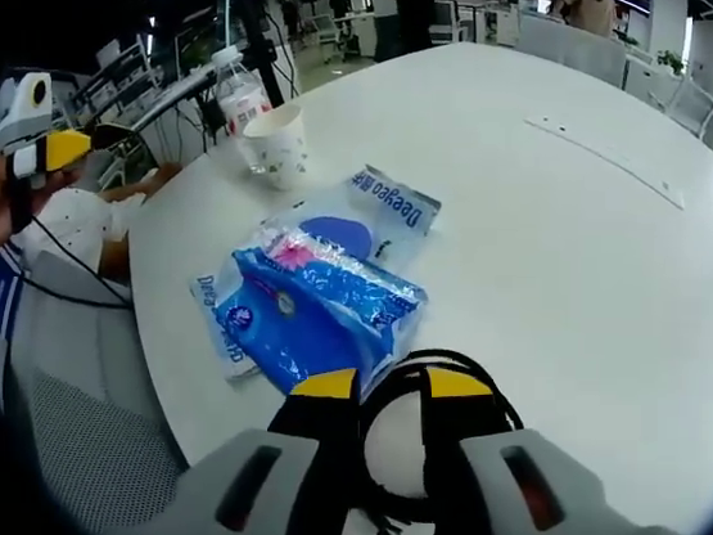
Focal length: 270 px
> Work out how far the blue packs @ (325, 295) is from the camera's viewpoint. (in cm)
I'd say 17.2 centimeters.
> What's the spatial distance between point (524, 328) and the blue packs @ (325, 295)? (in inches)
My estimate is 5.5 inches.
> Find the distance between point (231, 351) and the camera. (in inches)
It's about 7.3 inches away.
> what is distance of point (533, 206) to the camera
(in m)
Roughly 0.220 meters.
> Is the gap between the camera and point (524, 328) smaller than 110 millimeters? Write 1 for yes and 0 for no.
0
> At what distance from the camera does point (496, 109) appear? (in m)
Somewhere near 0.340 meters.
